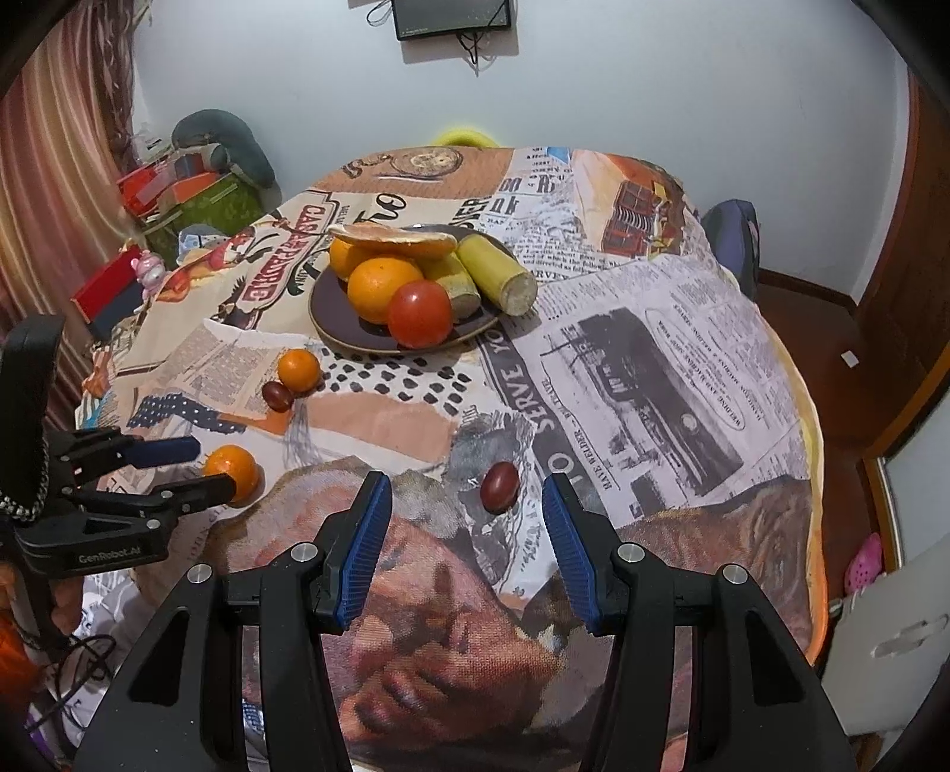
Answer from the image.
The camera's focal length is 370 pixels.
If you traced a finger across the picture starting from its right side, would it hit the tangerine located at <232, 462> after the tomato located at <420, 306>?
Answer: yes
Trimming one side off the image so that the tangerine located at <232, 462> stays in, which side goes, the left or right?
Answer: right
Suppose a haze effect is added that grows stronger toward the bottom of the picture; which of the tangerine located at <232, 462> or the tomato located at <420, 306> looks hazier?
Answer: the tangerine
